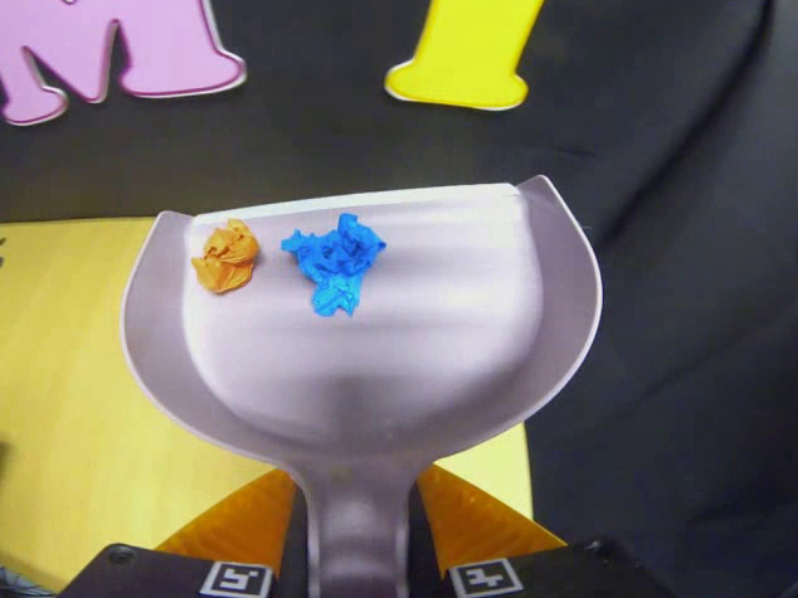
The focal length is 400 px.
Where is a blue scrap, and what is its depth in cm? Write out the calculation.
Position in the image: (337, 254)
Edges: (311, 279), (383, 241)
Span in pixels = √((383 − 311)² + (279 − 241)²) = 81 px
True span ≈ 4.0 cm
Depth = focal length × true span ÷ span in pixels = 400 × 4.0 ÷ 81 = 19.8 cm
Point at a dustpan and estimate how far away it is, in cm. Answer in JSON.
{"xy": [344, 395], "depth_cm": 16.5}
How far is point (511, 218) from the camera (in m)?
0.186
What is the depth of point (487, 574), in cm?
6.2
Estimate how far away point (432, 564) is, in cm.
7.4
